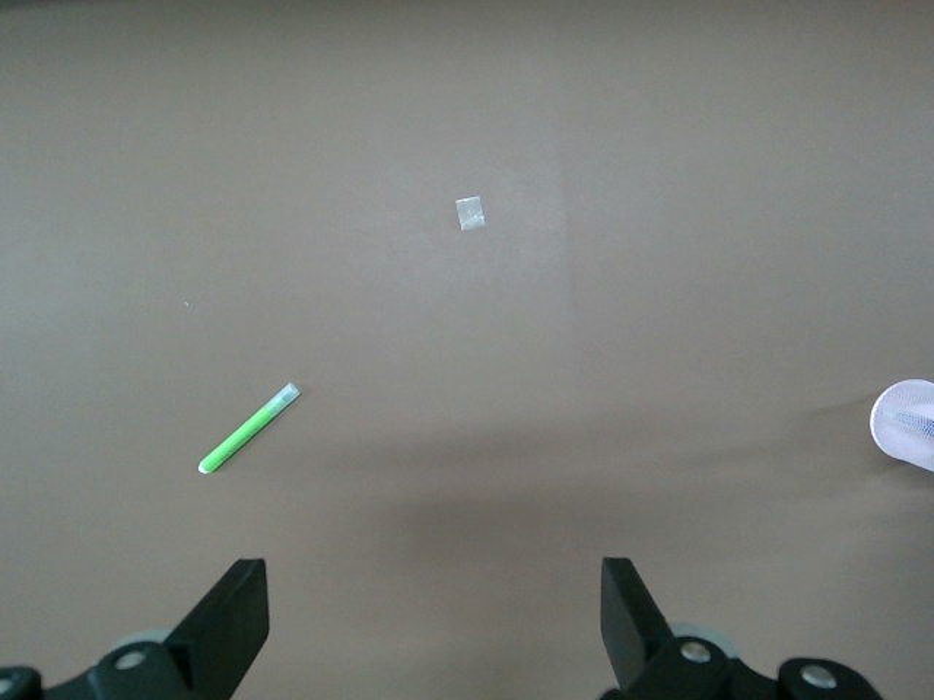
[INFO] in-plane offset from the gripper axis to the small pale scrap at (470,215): 0.3 in right, then 6.6 in up
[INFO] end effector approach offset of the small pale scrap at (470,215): 16.2 in
